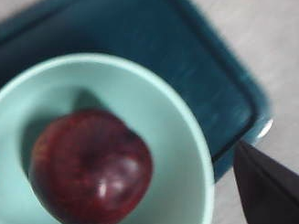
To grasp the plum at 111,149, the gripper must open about 0.059 meters.
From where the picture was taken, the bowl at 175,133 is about 0.227 meters away.
